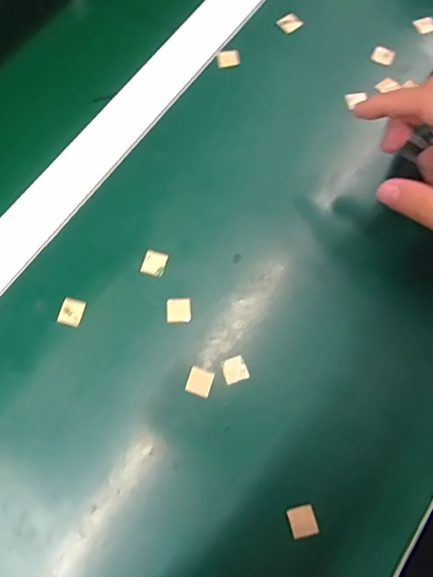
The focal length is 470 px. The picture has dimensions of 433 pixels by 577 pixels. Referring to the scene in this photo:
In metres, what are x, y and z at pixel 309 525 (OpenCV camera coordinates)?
(0.052, 0.138, 0.292)

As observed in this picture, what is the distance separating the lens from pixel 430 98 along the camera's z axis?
0.271 meters

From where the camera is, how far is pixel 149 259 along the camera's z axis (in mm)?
327

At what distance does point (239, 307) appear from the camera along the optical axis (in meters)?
0.327

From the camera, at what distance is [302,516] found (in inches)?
11.54

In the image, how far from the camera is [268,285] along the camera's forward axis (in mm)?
332

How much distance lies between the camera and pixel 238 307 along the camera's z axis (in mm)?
327

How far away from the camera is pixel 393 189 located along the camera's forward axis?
0.938 ft

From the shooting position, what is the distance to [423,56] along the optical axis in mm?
412

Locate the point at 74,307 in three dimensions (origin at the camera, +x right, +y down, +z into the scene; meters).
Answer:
(-0.098, 0.012, 0.313)

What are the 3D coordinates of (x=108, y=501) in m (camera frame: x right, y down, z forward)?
(-0.067, 0.128, 0.286)

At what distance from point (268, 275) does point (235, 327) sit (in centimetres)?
4.4

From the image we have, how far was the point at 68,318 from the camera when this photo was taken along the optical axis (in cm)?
31.1
